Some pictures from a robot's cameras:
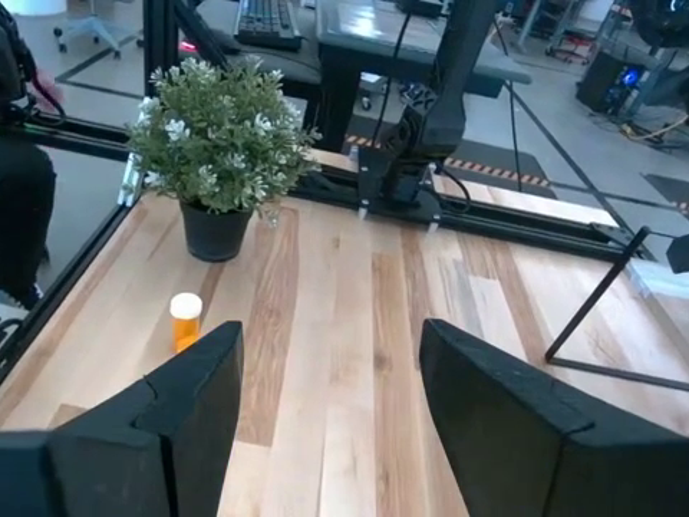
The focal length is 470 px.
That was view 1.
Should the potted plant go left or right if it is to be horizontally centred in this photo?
right
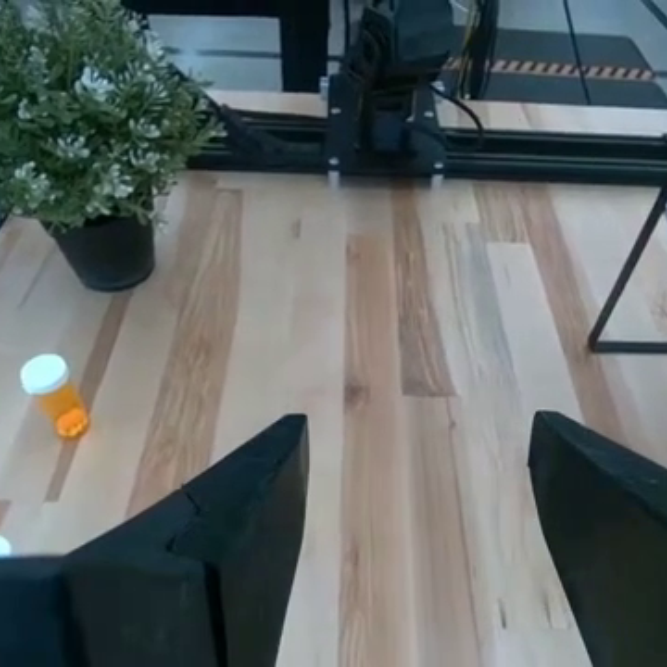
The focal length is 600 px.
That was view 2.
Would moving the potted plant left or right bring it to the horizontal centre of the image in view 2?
right
